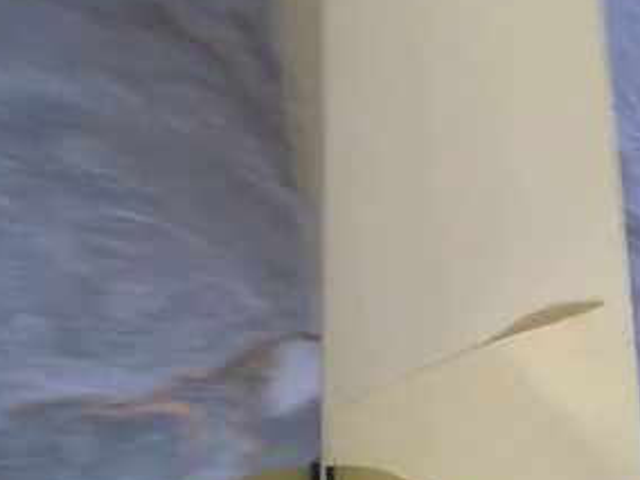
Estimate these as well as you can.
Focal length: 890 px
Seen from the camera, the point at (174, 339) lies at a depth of 20cm.
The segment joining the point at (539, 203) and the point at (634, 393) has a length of 6cm.
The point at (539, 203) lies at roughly 23cm from the camera.
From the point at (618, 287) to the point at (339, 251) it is 8cm.
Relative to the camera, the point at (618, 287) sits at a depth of 24cm.
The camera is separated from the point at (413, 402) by 22cm.
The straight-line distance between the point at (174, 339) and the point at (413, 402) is 6cm.
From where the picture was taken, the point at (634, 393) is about 24cm away.
